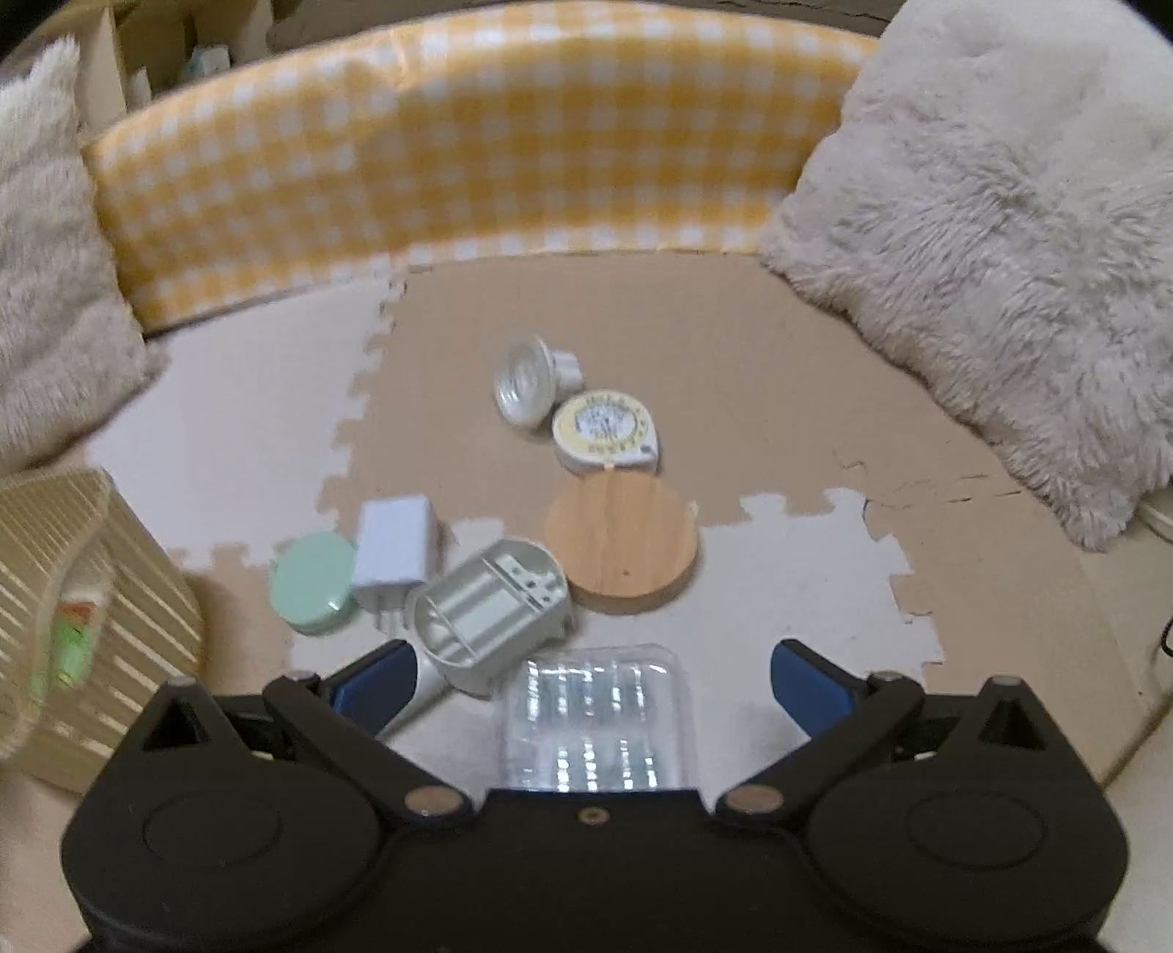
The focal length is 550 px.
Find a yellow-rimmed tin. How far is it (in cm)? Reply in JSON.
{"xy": [605, 429], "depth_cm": 27.7}
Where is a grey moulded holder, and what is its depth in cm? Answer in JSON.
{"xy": [491, 605], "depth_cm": 21.4}
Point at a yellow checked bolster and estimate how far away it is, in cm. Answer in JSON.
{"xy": [454, 139], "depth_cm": 33.0}
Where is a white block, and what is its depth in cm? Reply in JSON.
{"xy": [394, 546], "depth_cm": 22.6}
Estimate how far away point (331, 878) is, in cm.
3.9
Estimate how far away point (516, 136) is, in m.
0.337
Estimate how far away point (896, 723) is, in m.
0.070
